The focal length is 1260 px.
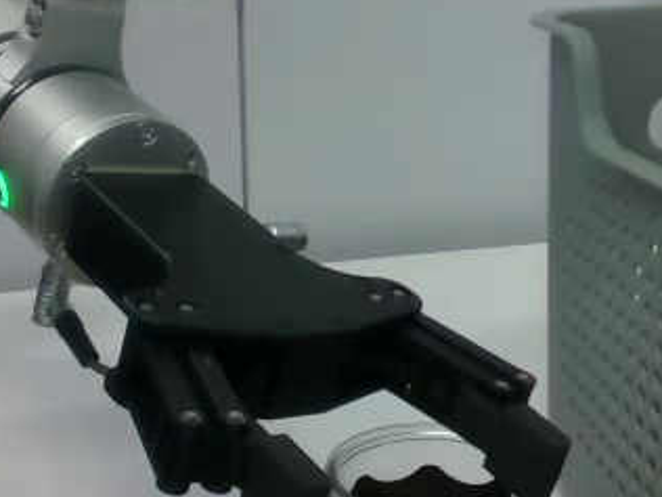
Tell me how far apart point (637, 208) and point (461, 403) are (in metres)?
0.10

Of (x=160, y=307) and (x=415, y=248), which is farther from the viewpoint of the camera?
(x=415, y=248)

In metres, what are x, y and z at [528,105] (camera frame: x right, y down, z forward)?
(0.134, -0.096, 0.855)

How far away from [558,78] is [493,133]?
0.38 meters

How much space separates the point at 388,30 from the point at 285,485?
536 mm

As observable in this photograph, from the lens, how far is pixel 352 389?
1.254 ft

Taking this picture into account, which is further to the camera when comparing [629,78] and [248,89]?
[248,89]

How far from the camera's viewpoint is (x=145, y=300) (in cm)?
35.8

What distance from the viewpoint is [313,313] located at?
36.7cm

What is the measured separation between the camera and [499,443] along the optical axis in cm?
36.5

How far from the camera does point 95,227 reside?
0.41 m

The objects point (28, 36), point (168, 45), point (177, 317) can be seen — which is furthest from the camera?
point (168, 45)

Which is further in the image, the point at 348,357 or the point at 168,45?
the point at 168,45

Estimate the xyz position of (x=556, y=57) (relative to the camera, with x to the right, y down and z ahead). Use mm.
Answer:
(86, -73, 483)

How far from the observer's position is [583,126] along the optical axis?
17.71 inches

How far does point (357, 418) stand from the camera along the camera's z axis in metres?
0.60

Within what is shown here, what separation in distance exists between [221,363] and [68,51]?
15.5cm

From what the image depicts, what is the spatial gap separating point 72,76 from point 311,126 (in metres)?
0.38

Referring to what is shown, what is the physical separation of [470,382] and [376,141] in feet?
1.56

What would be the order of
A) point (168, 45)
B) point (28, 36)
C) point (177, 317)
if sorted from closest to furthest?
point (177, 317) → point (28, 36) → point (168, 45)

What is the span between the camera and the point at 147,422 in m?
0.35

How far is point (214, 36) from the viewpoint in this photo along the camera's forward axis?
779 millimetres

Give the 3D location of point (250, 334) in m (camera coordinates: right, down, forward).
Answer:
(-0.022, 0.024, 0.353)
